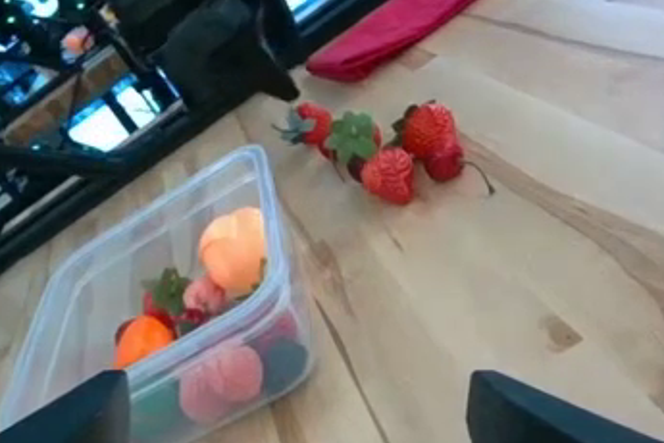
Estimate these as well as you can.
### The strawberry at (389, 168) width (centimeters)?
around 2.9 cm

